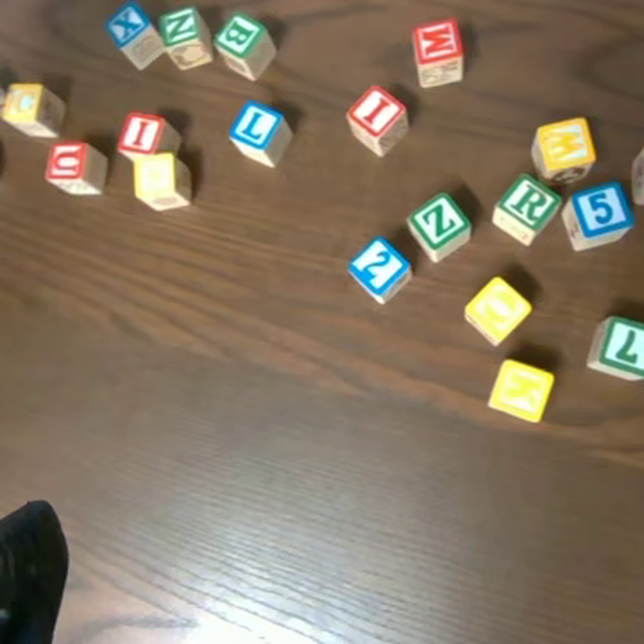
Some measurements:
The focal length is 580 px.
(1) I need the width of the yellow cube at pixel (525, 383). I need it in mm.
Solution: Best guess: 32 mm.
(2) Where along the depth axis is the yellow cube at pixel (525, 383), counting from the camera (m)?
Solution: 0.348 m.
